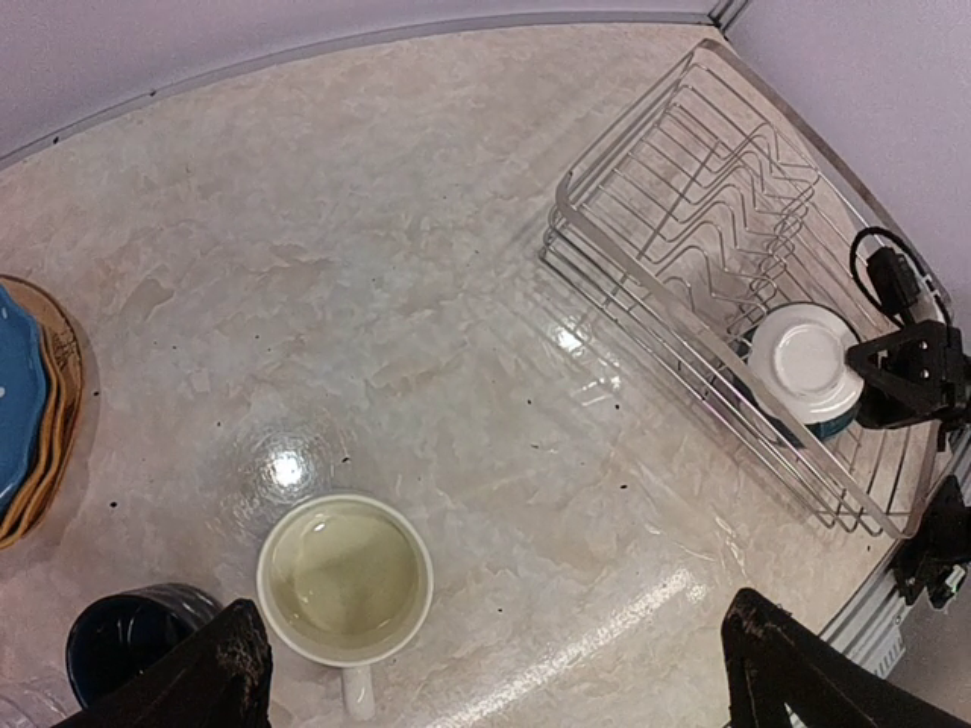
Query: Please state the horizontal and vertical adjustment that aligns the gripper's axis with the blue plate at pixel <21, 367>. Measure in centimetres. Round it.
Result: 29cm left and 2cm down
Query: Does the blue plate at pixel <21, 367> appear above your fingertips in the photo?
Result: yes
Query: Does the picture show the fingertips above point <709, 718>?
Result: yes
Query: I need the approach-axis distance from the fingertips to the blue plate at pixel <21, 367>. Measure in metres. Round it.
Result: 0.16m
